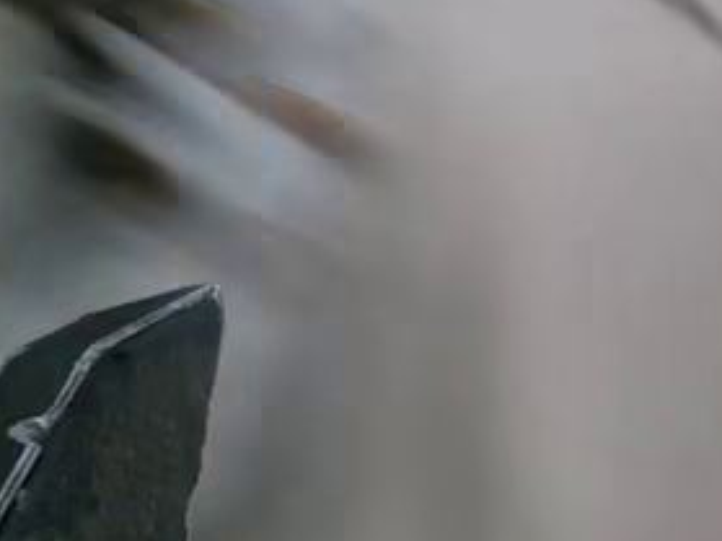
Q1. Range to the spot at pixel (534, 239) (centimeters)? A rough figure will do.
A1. It's about 20 centimeters away.

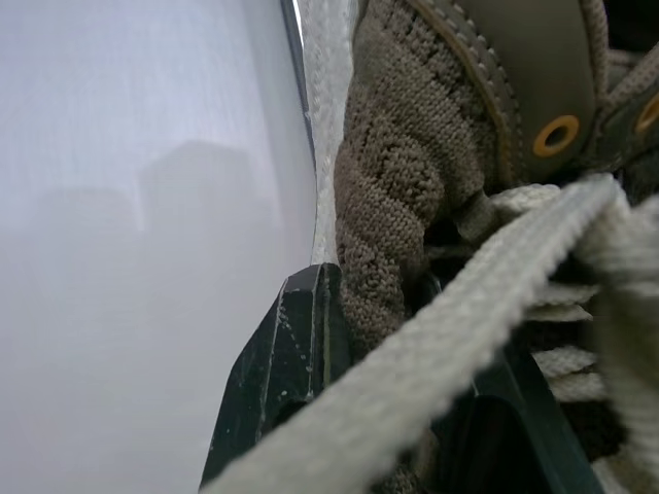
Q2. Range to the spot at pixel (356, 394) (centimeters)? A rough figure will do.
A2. It's about 6 centimeters away.

